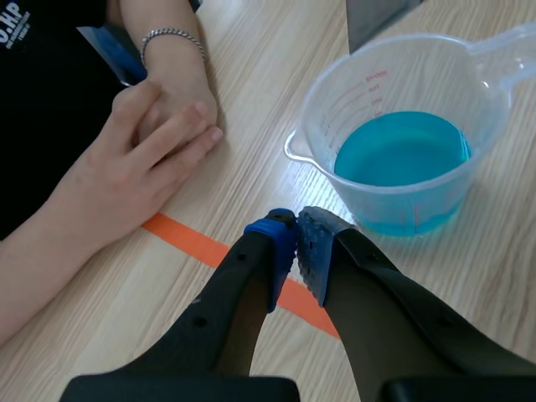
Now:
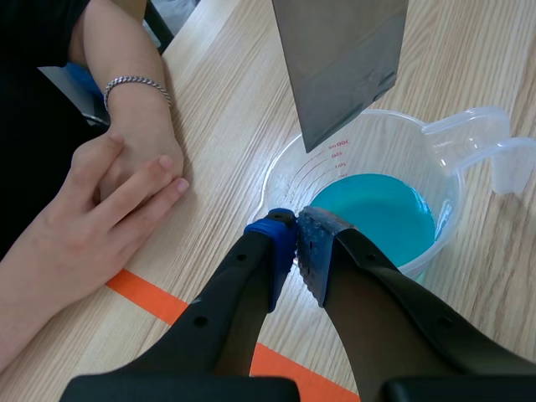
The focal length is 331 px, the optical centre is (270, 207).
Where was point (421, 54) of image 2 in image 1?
out of view
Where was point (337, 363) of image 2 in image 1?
hidden
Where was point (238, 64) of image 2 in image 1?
[272, 17]
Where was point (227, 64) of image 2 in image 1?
[261, 17]
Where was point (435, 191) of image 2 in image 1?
[476, 119]
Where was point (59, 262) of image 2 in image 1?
[100, 200]
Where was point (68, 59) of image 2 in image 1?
[105, 19]
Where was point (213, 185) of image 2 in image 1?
[246, 134]
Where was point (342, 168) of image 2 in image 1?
[379, 105]
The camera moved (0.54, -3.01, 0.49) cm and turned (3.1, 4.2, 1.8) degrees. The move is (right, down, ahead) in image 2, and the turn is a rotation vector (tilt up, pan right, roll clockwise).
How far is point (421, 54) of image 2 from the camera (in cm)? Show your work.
In image 1: out of view, so can't triangulate
Depth by eye ≈ 28.6 cm
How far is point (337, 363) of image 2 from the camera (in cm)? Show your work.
In image 1: hidden, so can't triangulate
Depth by eye ≈ 20.1 cm
